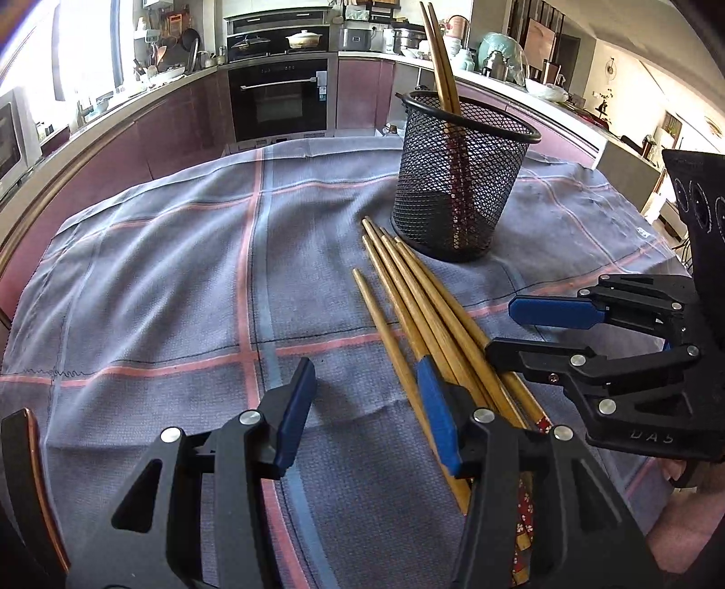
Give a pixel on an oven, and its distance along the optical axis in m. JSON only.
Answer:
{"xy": [279, 98], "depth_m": 1.701}

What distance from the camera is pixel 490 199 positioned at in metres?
0.152

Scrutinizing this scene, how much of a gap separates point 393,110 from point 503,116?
2.001 metres

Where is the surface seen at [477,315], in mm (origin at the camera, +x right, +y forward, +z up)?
(67, 156, -13)

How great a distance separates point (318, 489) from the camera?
9.3 centimetres

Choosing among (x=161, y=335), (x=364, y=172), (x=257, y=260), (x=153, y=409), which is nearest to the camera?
(x=153, y=409)

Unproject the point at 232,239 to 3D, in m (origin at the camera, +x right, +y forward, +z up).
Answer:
(-0.092, 0.176, 0.037)

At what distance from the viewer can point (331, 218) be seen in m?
0.201

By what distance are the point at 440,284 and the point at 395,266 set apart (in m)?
0.029

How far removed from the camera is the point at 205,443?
6.6 cm

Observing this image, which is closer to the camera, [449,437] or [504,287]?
[449,437]

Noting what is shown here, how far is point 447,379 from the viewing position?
0.121m

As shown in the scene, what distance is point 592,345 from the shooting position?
14.4cm

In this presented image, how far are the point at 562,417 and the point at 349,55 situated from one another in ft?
7.722

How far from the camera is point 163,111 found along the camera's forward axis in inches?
28.07

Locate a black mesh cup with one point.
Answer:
(458, 181)

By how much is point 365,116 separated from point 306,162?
7.285 feet

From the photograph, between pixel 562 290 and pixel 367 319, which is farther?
pixel 562 290

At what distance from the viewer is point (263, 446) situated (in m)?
0.067
